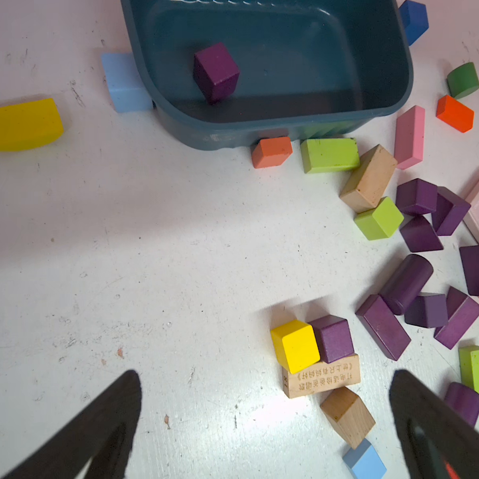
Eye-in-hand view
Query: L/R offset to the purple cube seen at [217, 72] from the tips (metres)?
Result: left 0.040 metres
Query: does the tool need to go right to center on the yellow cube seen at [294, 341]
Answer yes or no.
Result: yes
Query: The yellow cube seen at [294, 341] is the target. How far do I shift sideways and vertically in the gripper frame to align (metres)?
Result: right 0.024 metres, down 0.085 metres
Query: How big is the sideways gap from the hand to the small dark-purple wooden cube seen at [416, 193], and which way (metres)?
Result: right 0.161 metres
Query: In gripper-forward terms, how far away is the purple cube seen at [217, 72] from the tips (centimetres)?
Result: 19.6 centimetres
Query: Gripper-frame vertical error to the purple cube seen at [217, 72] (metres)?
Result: up 0.101 metres
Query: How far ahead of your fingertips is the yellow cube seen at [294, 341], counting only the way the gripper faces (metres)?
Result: 0.098 metres
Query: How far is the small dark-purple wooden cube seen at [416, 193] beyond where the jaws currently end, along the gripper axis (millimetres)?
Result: 211 millimetres
